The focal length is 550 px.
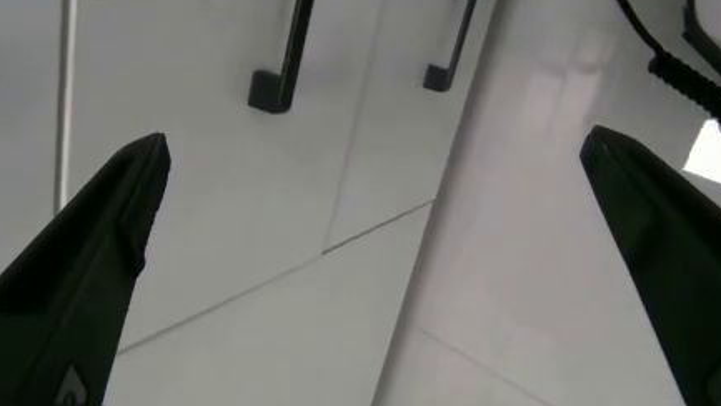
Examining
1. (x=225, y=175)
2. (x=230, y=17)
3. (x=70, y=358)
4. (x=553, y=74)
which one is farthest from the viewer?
(x=553, y=74)

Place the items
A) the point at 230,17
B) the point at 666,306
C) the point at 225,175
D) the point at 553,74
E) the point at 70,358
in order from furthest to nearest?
the point at 553,74 > the point at 225,175 > the point at 230,17 > the point at 666,306 > the point at 70,358

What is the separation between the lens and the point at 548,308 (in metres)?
0.64

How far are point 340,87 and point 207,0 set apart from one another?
0.12 m

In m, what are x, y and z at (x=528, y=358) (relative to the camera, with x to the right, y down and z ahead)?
(0.202, 0.188, 0.667)

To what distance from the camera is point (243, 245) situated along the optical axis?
33.1 centimetres

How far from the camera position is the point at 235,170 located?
303mm

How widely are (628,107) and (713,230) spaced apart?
20.11 inches

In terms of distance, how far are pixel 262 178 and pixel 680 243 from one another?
254mm

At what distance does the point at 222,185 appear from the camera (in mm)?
299

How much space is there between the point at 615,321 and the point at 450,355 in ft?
0.67

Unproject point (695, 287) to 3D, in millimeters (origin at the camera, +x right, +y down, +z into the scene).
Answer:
(57, 14, 94)

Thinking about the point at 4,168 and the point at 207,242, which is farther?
the point at 207,242

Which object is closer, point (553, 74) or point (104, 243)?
point (104, 243)

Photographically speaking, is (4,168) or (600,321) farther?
(600,321)

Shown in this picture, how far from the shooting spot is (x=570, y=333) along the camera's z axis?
2.080 feet

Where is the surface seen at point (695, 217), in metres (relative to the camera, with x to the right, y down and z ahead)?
(0.061, 0.003, 0.100)

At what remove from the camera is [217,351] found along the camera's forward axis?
1.143ft

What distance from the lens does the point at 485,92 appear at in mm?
619

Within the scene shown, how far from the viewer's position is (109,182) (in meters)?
0.10

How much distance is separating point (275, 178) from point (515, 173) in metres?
0.37

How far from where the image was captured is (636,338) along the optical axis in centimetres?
59.9
